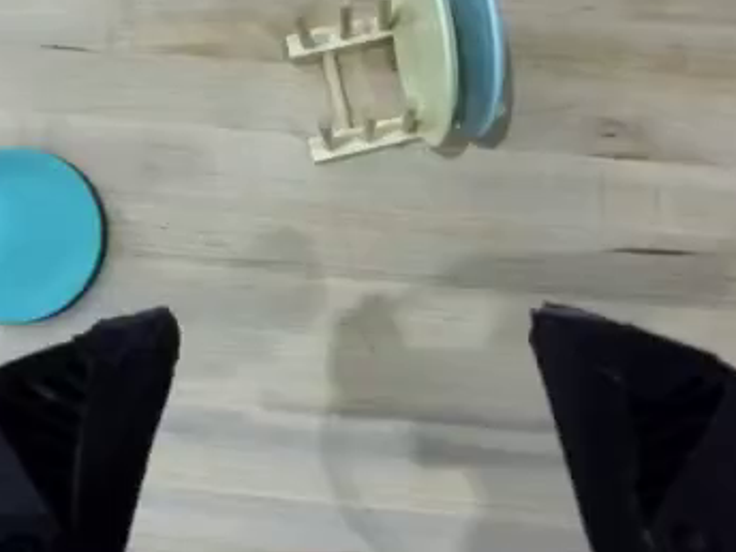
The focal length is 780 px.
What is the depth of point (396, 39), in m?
0.492
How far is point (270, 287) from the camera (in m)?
0.508
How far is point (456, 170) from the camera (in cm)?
50.7
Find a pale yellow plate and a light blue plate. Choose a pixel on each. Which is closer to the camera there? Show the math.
Pale yellow plate: at (433, 82), depth ≈ 43.6 cm
Light blue plate: at (13, 230), depth ≈ 51.3 cm
Depths: 43.6 < 51.3
Closer to the camera: pale yellow plate
